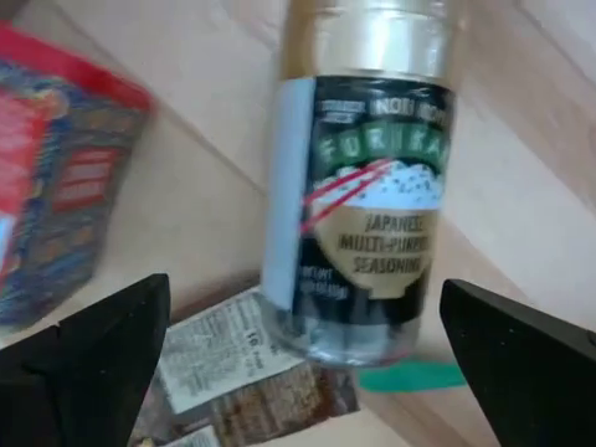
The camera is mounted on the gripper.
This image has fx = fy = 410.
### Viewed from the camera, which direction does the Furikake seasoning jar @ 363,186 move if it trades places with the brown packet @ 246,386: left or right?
left

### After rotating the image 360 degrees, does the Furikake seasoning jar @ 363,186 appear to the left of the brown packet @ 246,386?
no

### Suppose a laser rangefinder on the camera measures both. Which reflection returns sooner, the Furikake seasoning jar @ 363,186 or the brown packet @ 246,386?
the Furikake seasoning jar

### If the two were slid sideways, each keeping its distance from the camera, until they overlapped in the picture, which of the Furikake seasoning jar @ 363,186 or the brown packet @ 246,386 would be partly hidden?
the brown packet

